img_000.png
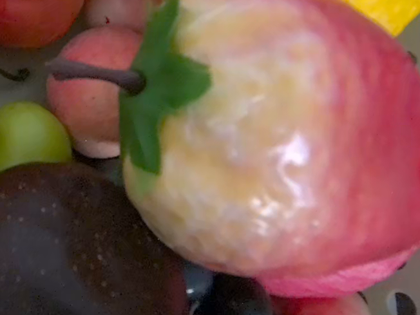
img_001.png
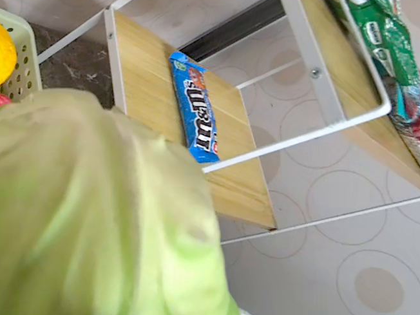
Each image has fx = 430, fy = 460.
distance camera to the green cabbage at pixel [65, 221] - 79 mm.
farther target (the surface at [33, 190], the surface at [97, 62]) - The surface at [97, 62].
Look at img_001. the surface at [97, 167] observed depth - 87 mm.
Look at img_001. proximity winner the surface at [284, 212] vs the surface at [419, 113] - The surface at [419, 113].
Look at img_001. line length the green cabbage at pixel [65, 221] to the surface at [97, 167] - 13 mm.
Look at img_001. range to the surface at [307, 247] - 816 mm.
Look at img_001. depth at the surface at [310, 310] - 813 mm.
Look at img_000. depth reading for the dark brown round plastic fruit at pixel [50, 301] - 75 mm.
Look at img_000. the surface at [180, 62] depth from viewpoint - 72 mm.
